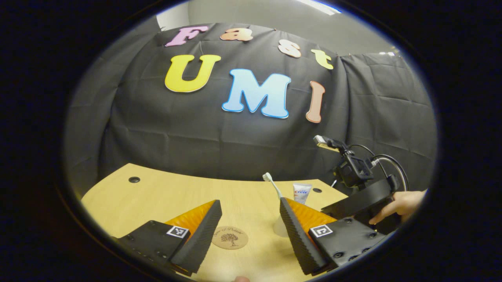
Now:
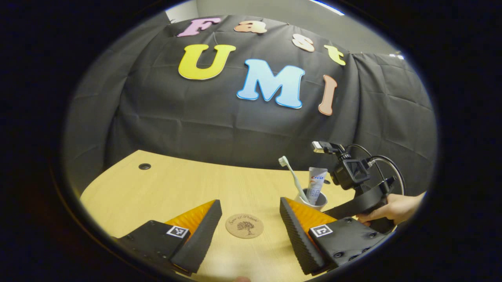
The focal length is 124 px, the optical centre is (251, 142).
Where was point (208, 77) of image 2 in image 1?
[193, 90]
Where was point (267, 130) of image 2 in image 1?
[253, 142]
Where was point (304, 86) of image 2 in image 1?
[290, 95]
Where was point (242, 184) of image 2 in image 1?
[228, 197]
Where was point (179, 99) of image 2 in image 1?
[165, 112]
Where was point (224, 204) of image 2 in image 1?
hidden
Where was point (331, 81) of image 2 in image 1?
[318, 87]
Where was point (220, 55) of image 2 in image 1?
[205, 66]
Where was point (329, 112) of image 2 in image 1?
[318, 120]
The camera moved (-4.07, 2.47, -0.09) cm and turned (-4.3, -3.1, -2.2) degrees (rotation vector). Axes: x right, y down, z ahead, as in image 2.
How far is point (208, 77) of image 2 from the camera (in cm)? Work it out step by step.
In image 1: (193, 90)
Lens distortion: too large to triangulate
Depth ≈ 62.6 cm
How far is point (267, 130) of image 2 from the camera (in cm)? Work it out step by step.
In image 1: (253, 142)
Lens distortion: small
With the camera's turn undone = (253, 142) rotated by (4.3, 3.1, 2.2) degrees = (260, 133)
Disparity in x = 260 - 267 = -7 px, too small to triangulate
Depth ≈ 75.1 cm
